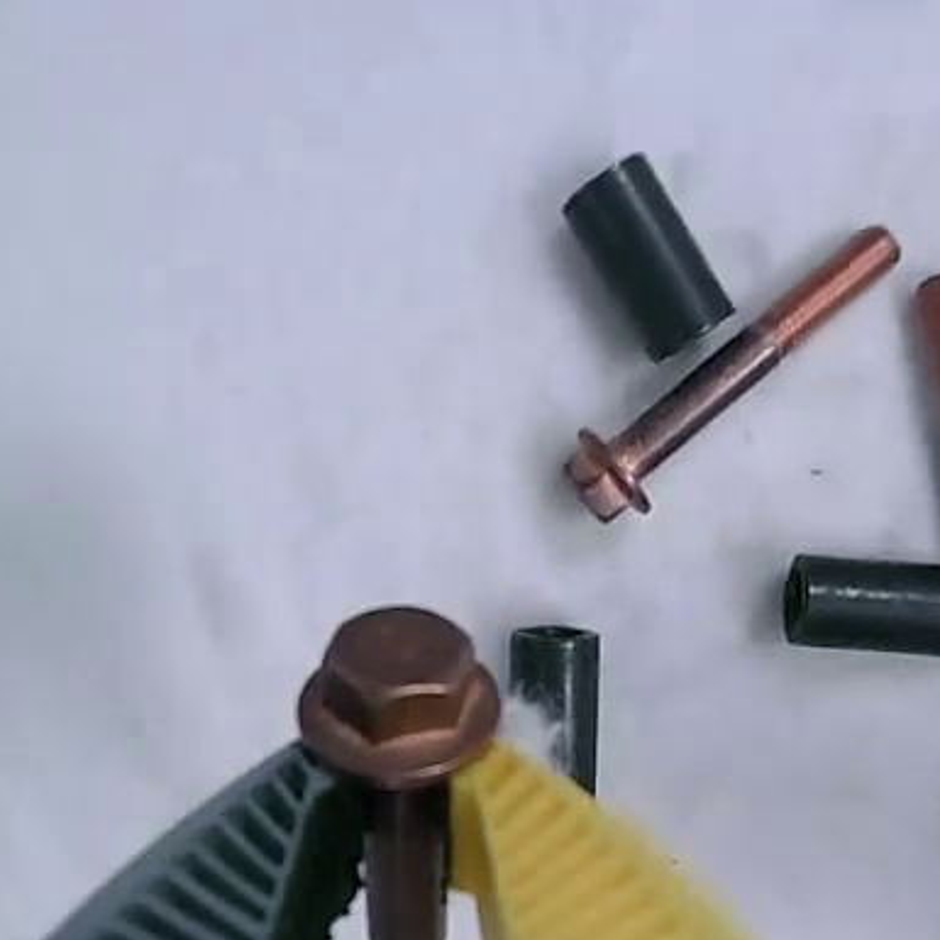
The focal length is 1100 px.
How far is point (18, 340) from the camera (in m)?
0.225
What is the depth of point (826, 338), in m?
0.214
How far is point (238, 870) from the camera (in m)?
0.102
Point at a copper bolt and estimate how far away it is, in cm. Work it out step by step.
Pixel: (609, 472)
Edge pixels: (584, 500), (837, 249)
Size in pixels = √((837 − 584)² + (500 − 249)²) = 356 px
Physical size ≈ 6.6 cm
Depth = focal length × physical size / size in pixels = 1100 × 6.6 / 356 = 20.4 cm
